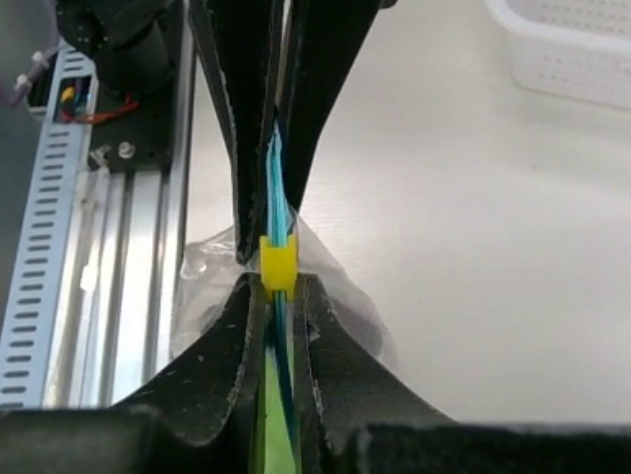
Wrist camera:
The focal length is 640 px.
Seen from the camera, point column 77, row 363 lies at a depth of 18in.
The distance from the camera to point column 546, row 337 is 17in.
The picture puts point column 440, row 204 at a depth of 19in.
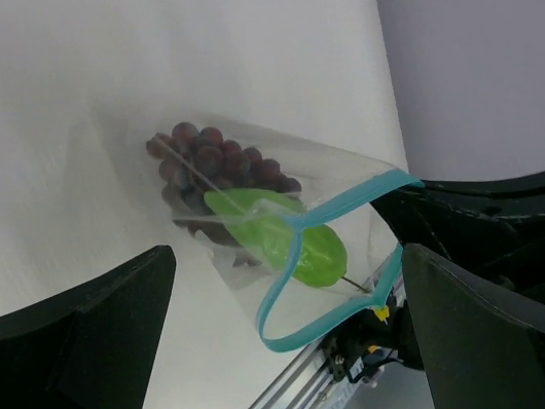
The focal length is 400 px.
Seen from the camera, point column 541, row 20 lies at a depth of 23in.
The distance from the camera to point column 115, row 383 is 4in.
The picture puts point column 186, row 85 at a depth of 15in.
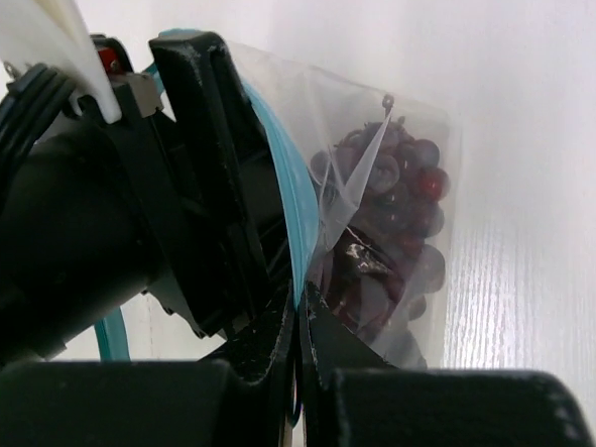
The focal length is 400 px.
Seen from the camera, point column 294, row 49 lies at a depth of 11in.
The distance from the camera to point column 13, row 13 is 4in.
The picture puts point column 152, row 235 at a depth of 5in.
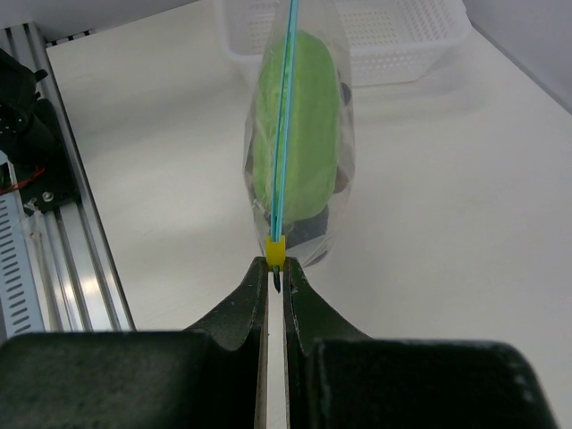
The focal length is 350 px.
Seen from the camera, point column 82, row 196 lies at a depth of 19in.
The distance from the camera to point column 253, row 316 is 3in.
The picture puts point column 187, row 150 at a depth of 20in.
